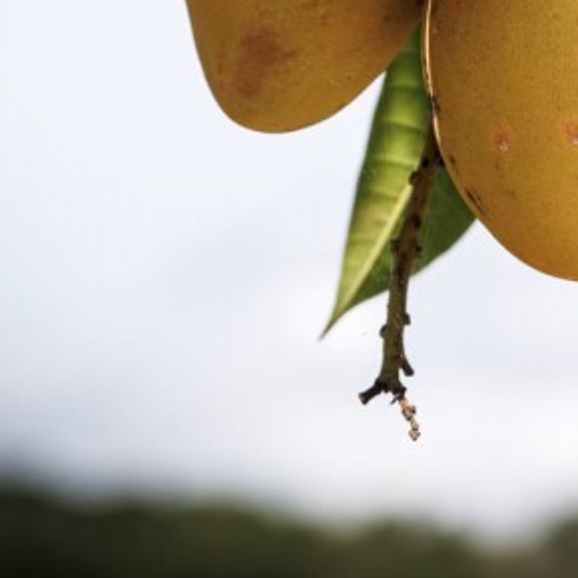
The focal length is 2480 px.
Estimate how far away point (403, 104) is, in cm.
81.7
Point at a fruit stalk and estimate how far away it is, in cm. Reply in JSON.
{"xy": [401, 288], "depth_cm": 59.9}
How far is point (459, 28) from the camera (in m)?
0.586
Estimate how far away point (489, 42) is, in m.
0.578
